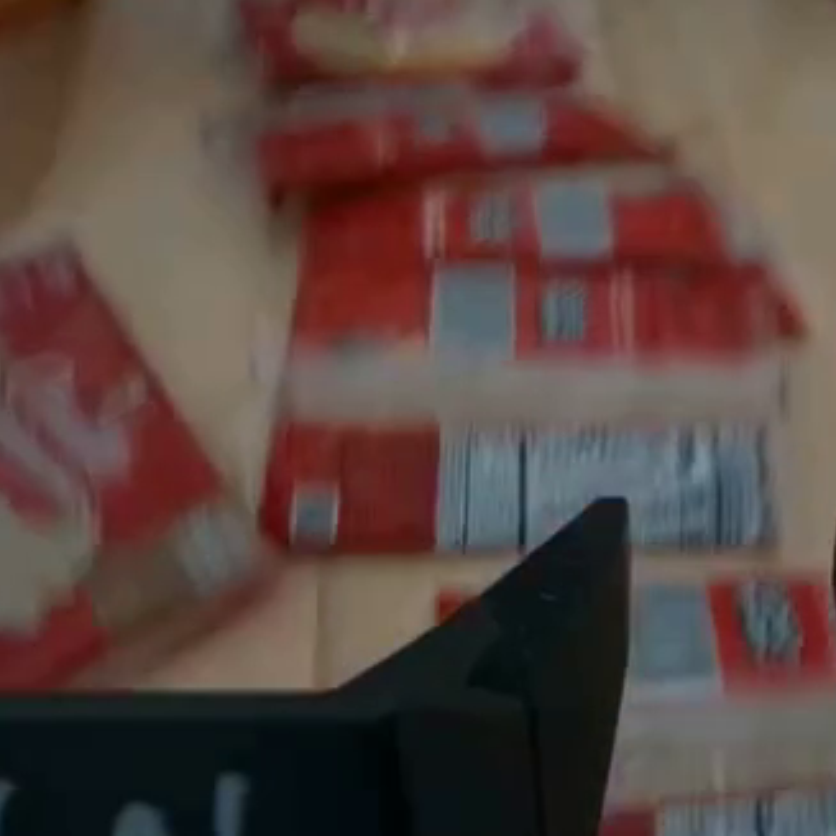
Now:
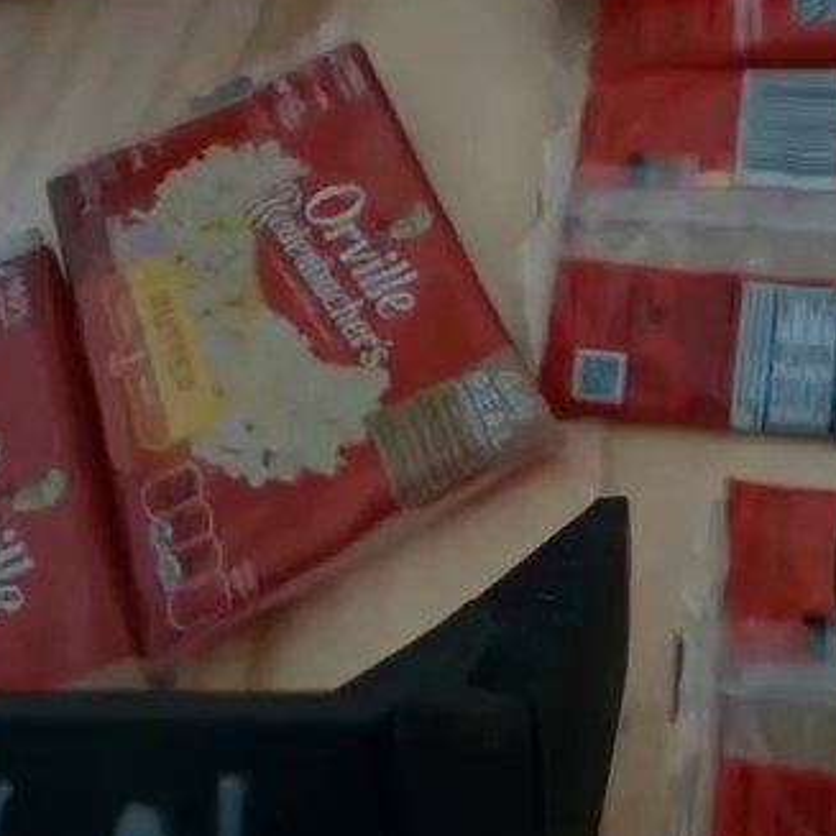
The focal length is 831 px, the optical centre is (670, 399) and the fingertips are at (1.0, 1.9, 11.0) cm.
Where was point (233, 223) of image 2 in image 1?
out of view
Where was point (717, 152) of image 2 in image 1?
[412, 332]
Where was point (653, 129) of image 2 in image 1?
[356, 316]
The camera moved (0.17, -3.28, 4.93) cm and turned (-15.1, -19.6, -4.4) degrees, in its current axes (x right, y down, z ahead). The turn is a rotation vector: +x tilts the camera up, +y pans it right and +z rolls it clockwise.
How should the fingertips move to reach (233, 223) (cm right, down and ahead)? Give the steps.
Same point in image 1: out of view, so can't triangulate
Depth ≈ 23.6 cm
Right of the camera = (x - centre x) * depth / focal length = (233 - 670) * 23.6 / 831 = -12.4 cm
Down from the camera = (y - centre y) * depth / focal length = (223 - 399) * 23.6 / 831 = -5.0 cm
Offset = (right, down, depth) - fingertips = (-12.4, -5.0, 23.6) - (1.0, 1.9, 11.0) = (-13.4, -6.9, 12.6) cm
Is that point where the fingertips would close? no
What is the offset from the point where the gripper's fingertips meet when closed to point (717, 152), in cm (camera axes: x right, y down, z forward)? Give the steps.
Same point in image 1: (412, 332)
Lens distortion: small
Without the rotation = (412, 332) rotated by (15.1, 19.6, 4.4) degrees = (714, 98)
Shift in y = 98 - 152 = -54 px
Pixels from centre = 98 - 399 = -301 px
Depth = (focal length * move down - pixels from centre * move ahead) / shift = (831 * (-3.28) - (-301) * 4.93) / (-54) = (-2725.68 - (-1483.93)) / (-54) = -1241.75 / (-54) = 23.0 cm
Right of the camera = (x - centre x) * depth / focal length = (717 - 670) * 23.0 / 831 = 1.3 cm
Down from the camera = (y - centre y) * depth / focal length = (152 - 399) * 23.0 / 831 = -6.8 cm
Offset = (right, down, depth) - fingertips = (1.3, -6.8, 23.0) - (1.0, 1.9, 11.0) = (0.3, -8.7, 12.0) cm
Is that point where the fingertips would close? no
